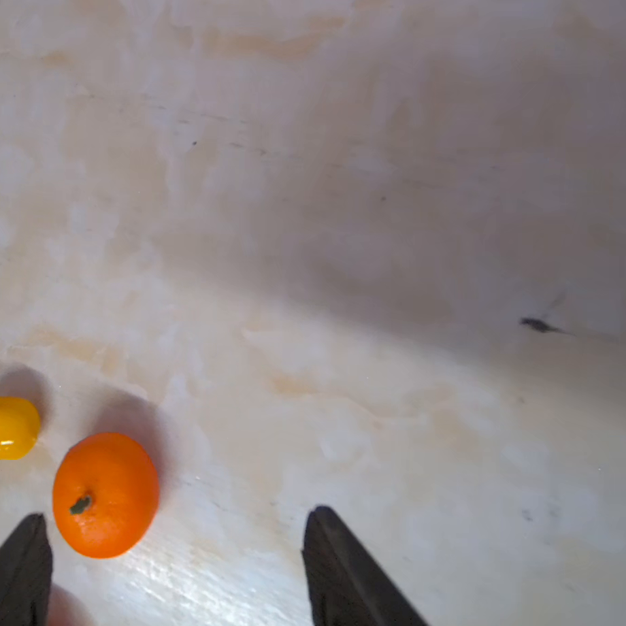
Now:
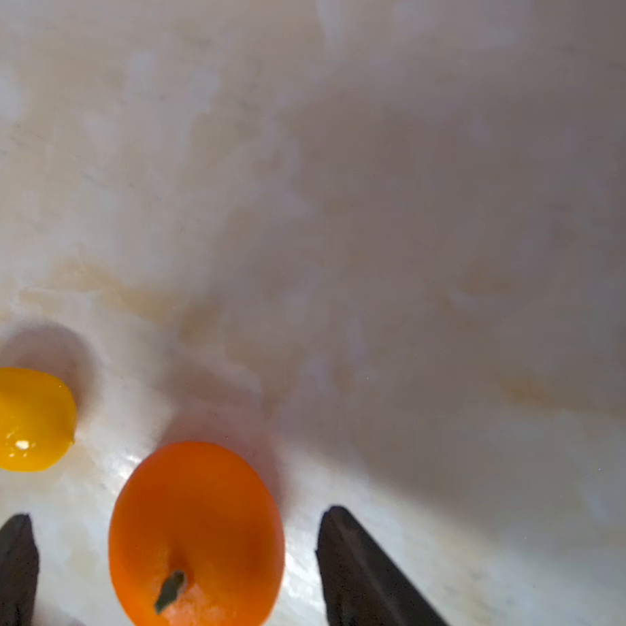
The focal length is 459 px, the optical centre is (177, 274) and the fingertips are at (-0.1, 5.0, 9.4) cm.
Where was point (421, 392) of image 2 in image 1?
[233, 392]
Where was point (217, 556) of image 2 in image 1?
[111, 489]
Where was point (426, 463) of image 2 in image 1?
[239, 435]
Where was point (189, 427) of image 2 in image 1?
[106, 426]
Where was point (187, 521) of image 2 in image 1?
[95, 470]
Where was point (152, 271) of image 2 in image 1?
[84, 330]
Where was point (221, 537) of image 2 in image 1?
[115, 478]
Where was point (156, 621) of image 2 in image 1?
[75, 532]
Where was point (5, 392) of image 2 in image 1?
out of view
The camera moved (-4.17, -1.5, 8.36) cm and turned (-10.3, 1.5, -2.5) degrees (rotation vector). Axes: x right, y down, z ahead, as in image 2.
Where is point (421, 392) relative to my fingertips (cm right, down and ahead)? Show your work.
Match in image 1: (233, 392)
Lens distortion: small
With the camera's turn undone = (233, 392) rotated by (10.3, -1.5, 2.5) degrees = (216, 309)
Shift in x = 216 - 421 = -205 px
Pixels from centre = 216 - 177 = 39 px
Depth = (focal length × move right - pixels from centre × move ahead) / shift = (459 × (-4.17) - 39 × 8.36) / (-205) = (-1914.03 - 326.04) / (-205) = -2240.07 / (-205) = 10.9 cm
Right of the camera ≈ 5.8 cm
Down from the camera ≈ 2.6 cm
Offset = (right, down, depth) - fingertips = (5.8, 2.6, 10.9) - (-0.1, 5.0, 9.4) = (5.9, -2.4, 1.5) cm
Between the fingers? no
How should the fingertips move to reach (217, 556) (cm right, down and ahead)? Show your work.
Match in image 1: (111, 489)
Lens distortion: small
With the camera's turn undone = (111, 489) rotated by (10.3, -1.5, 2.5) degrees = (96, 393)
Shift in y = 393 - 556 = -163 px
Pixels from centre = 393 - 274 = 119 px
Depth = (focal length × move down - pixels from centre × move ahead) / shift = (459 × (-1.5) - 119 × 8.36) / (-163) = (-688.5 - 994.84) / (-163) = -1683.34 / (-163) = 10.3 cm
Right of the camera ≈ 0.9 cm
Down from the camera ≈ 5.9 cm
Offset = (right, down, depth) - fingertips = (0.9, 5.9, 10.3) - (-0.1, 5.0, 9.4) = (1.0, 0.9, 0.9) cm
Between the fingers? maybe
